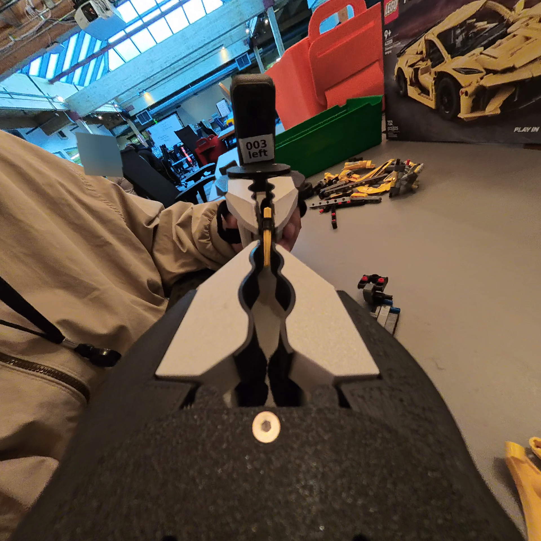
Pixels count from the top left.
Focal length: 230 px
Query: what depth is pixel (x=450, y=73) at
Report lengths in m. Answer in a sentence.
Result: It's 0.383m away.
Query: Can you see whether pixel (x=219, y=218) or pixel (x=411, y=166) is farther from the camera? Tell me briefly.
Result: Pixel (x=411, y=166), I'd say.
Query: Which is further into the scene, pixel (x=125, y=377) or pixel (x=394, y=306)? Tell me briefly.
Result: Looks like pixel (x=394, y=306).
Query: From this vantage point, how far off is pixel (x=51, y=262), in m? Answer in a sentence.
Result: The camera is 0.272m from pixel (x=51, y=262).
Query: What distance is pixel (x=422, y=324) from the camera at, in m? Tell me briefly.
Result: Depth: 0.205m.
